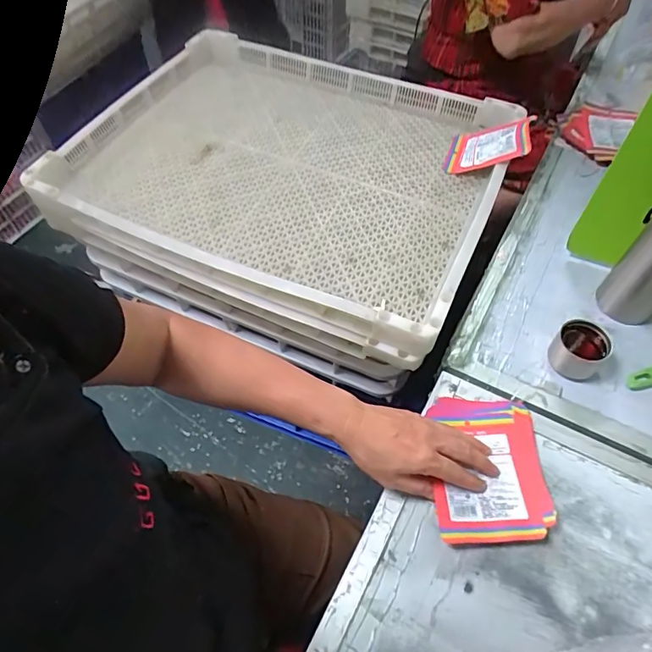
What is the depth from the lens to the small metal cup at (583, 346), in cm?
58.8
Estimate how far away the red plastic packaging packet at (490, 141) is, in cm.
78.0
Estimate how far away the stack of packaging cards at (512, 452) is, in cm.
52.6
